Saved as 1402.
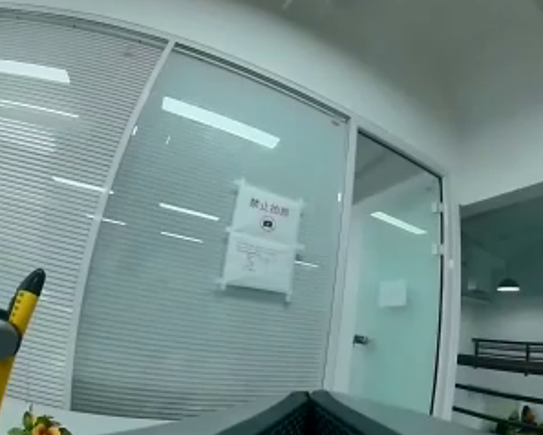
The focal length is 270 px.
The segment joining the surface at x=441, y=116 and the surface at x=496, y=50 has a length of 0.79m.
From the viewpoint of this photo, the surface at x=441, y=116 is 2.03m away.
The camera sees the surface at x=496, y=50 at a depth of 1.75m.
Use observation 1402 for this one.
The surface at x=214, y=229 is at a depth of 1.17m.
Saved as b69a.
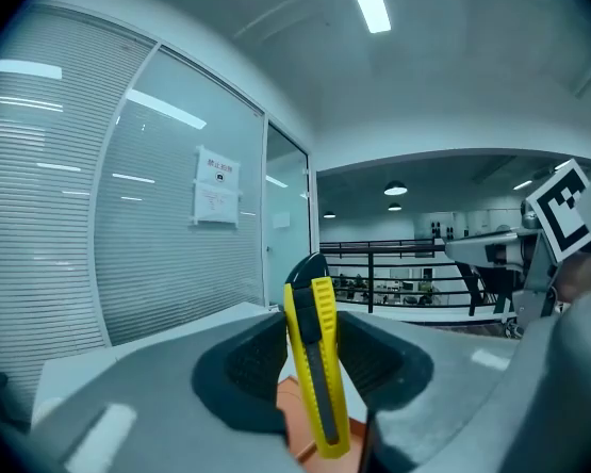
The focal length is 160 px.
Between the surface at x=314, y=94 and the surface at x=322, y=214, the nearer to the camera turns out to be the surface at x=314, y=94.
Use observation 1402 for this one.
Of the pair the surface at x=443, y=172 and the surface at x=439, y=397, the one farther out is the surface at x=443, y=172.
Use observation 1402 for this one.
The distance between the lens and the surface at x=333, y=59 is 1.71m.
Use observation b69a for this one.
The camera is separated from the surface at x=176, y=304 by 0.74m.
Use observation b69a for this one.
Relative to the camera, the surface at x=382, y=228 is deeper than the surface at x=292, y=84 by 4.11m.
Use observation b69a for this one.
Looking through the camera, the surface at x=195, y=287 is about 0.85m away.
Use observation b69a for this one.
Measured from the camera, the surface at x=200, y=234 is 0.89m away.
